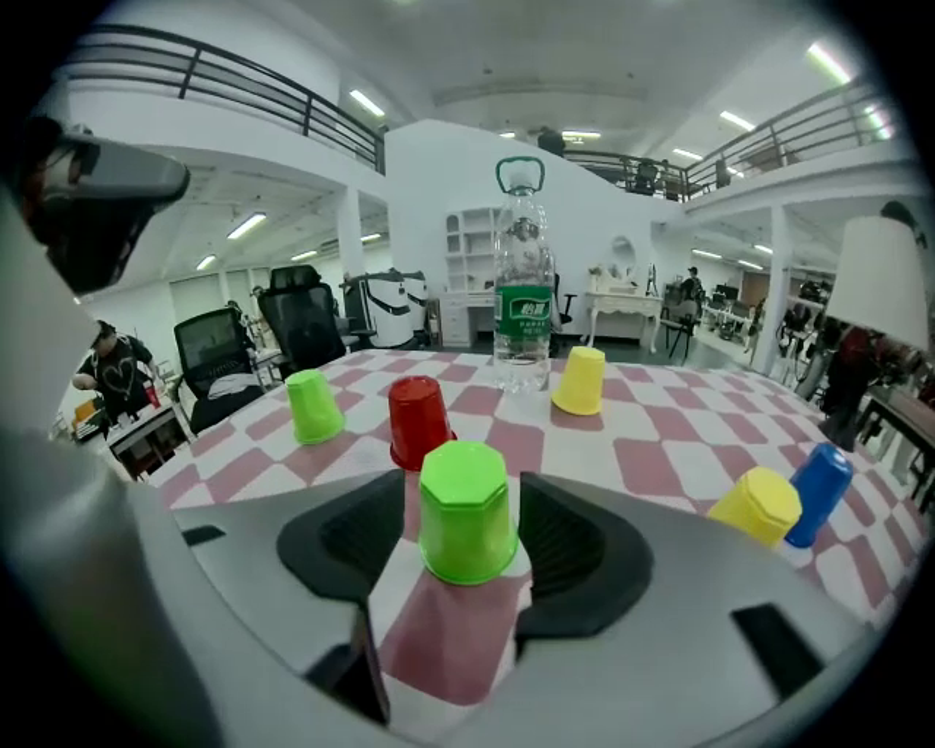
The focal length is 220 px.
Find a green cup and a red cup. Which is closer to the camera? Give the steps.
Green cup: pixel (469, 512), depth ≈ 8.7 cm
Red cup: pixel (420, 420), depth ≈ 19.0 cm
Compare the depths: 8.7 < 19.0
Closer: green cup
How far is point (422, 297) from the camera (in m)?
3.130
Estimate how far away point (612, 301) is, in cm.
248.1
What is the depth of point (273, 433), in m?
0.253
